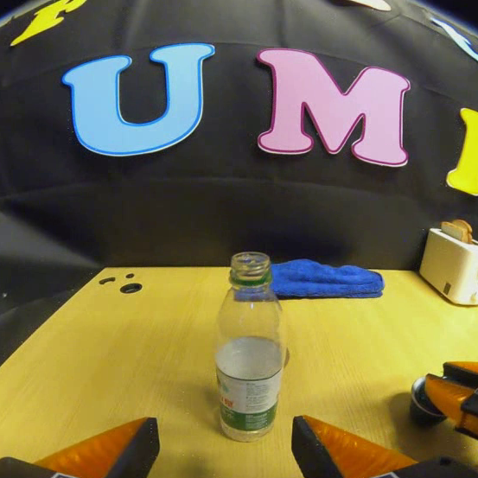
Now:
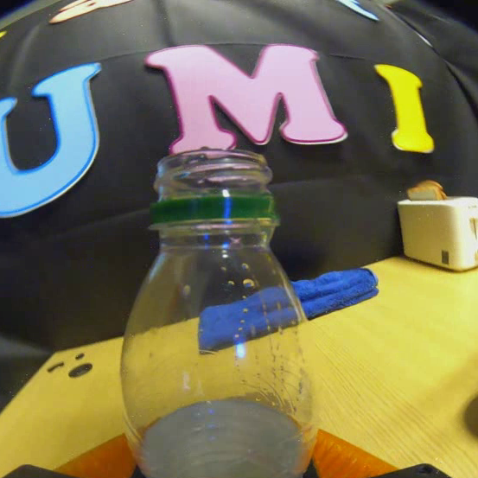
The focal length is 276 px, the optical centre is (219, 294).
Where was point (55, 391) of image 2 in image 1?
[106, 301]
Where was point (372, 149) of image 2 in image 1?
[425, 179]
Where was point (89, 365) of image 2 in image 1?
[139, 285]
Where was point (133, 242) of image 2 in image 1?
[209, 199]
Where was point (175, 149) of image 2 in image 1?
[262, 139]
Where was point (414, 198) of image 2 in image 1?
[444, 231]
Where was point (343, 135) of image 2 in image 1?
[404, 162]
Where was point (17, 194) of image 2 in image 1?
[121, 140]
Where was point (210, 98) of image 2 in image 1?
[303, 104]
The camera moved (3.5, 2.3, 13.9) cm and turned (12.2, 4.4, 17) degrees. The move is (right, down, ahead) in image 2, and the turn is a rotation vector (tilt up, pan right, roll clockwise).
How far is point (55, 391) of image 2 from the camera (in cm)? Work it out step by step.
In image 1: (106, 301)
Lens distortion: too large to triangulate
Depth by eye ≈ 39.9 cm
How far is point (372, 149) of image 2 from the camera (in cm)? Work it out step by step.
In image 1: (425, 179)
Lens distortion: too large to triangulate
Depth by eye ≈ 46.4 cm
